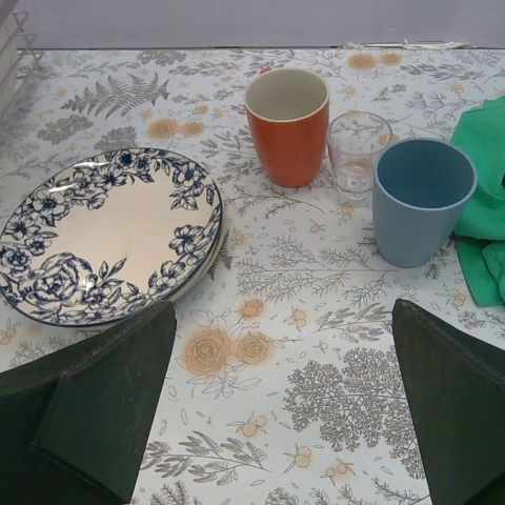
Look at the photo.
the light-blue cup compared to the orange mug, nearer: light-blue cup
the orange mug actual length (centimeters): 11.8
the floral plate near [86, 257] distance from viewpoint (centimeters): 39.1
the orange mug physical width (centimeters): 7.3
